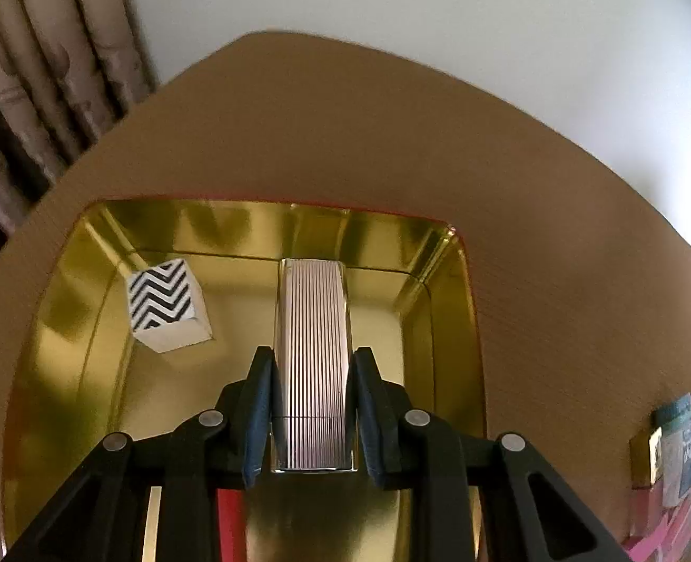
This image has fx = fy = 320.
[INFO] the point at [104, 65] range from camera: 346 millimeters.
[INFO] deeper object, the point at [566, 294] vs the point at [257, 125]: The point at [257, 125].
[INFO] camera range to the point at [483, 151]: 235 millimeters.
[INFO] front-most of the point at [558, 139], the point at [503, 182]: The point at [503, 182].
